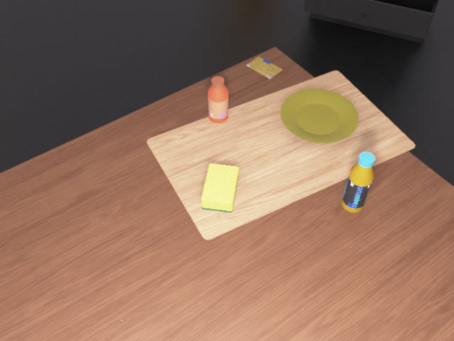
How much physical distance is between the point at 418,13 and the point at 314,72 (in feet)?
1.877

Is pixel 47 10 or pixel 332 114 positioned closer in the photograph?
pixel 332 114

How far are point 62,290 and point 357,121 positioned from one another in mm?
767

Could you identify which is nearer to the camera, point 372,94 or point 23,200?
point 23,200

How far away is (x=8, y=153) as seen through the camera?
91.42 inches

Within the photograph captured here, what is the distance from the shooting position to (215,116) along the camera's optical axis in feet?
4.127

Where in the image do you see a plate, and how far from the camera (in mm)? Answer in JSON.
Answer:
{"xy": [319, 116], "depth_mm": 1287}

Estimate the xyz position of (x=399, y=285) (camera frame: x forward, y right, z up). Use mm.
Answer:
(994, 331, -222)

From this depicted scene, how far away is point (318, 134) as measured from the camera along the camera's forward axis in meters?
1.246

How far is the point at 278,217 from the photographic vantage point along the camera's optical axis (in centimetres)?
109.7

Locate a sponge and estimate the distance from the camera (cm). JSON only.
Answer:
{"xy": [220, 188], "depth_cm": 109.8}

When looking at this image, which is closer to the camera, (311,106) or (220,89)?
(220,89)

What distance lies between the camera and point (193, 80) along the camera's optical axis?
2646mm

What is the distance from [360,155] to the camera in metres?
1.008

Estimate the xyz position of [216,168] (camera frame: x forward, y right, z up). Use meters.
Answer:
(1.134, -0.023, 0.004)

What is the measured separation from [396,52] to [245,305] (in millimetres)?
2224

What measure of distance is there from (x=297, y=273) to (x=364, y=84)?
1.826m

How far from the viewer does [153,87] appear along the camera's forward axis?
2613 mm

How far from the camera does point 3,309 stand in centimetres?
96.1
